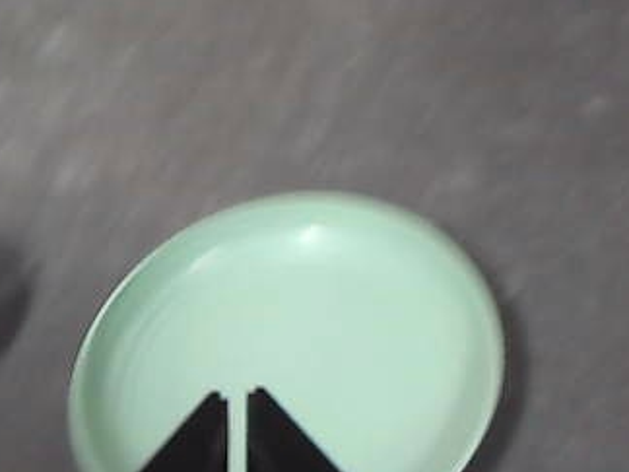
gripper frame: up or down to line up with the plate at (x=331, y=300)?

down

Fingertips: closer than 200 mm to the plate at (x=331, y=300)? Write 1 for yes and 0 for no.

0

